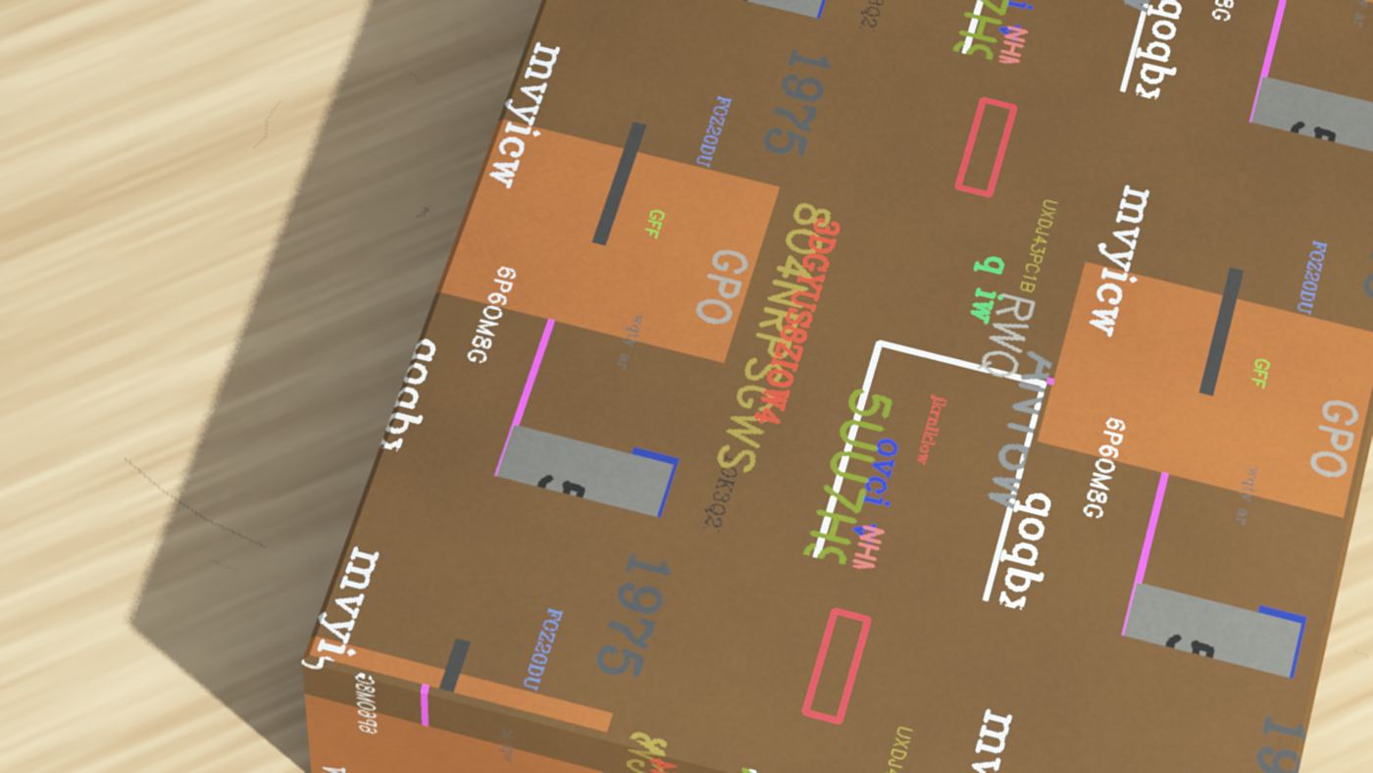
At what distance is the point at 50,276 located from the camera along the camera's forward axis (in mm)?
613

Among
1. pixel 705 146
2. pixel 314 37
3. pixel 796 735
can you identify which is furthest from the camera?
pixel 314 37

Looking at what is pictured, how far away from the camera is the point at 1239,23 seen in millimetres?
602

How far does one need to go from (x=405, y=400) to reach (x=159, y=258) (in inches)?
2.62

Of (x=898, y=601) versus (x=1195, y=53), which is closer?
(x=898, y=601)

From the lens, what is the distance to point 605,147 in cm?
58.7

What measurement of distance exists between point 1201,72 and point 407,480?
5.00 inches

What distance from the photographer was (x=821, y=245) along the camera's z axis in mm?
580

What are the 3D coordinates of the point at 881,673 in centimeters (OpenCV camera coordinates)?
(2.5, 3.6, 54.6)

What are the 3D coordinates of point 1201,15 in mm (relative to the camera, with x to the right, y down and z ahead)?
(72, -52, 602)

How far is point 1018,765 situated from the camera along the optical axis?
540mm

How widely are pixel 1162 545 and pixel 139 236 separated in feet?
0.517

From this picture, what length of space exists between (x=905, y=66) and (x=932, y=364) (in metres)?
0.049

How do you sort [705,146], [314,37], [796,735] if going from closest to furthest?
[796,735] → [705,146] → [314,37]

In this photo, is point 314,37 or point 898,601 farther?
point 314,37

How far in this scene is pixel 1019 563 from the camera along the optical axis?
21.85 inches

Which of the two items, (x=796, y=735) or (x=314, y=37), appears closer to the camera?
(x=796, y=735)

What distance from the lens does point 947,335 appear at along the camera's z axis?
573 millimetres

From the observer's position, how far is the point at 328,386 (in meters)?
0.605

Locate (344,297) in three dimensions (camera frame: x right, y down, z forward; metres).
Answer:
(-0.049, -0.013, 0.613)

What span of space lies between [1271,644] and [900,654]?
0.047 meters

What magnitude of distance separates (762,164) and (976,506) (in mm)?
60

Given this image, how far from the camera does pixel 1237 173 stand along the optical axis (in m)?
0.588
